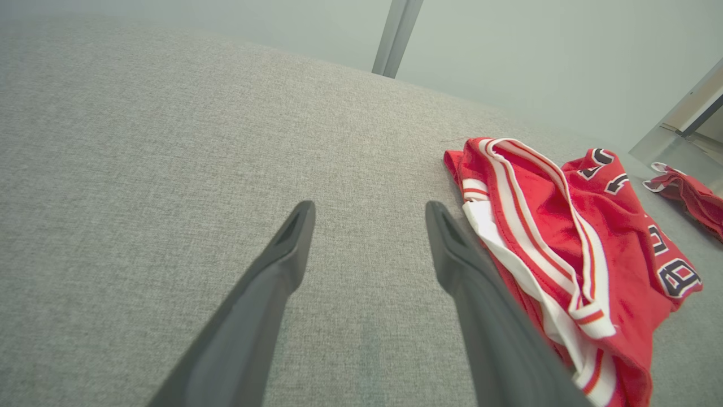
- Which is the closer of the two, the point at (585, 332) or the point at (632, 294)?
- The point at (585, 332)
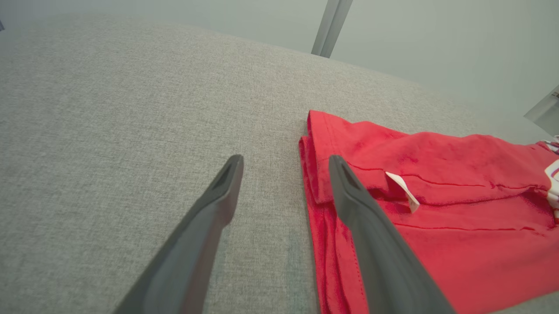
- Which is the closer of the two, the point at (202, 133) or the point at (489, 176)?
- The point at (202, 133)
